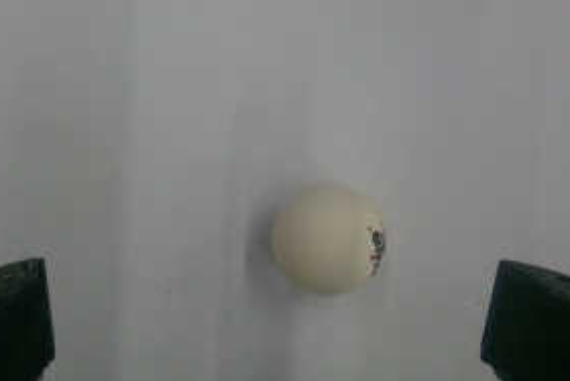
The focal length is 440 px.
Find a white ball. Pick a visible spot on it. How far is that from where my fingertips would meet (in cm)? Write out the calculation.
Where the fingertips would meet: at (265, 274), depth ≈ 11.4 cm
White ball: at (328, 229), depth ≈ 14.5 cm
Forward = object depth − fingertip depth = 14.5 − 11.4 = 3.1 cm
Right of the fingertips ≈ 2.3 cm
Down from the fingertips ≈ -1.3 cm
Straight-line distance = √(forward² + right² + down²) = √(3.1² + 2.3² + (-1.3)²) = 4.1 cm
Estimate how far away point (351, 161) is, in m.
0.182
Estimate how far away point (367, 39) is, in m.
0.180
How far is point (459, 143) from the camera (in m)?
0.178
